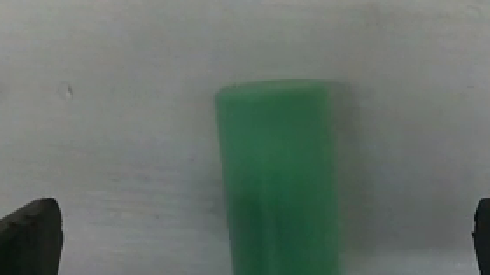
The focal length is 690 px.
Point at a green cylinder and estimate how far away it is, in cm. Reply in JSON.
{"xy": [273, 123], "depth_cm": 16.5}
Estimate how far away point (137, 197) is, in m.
0.199
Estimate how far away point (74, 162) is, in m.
0.200
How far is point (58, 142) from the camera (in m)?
0.200
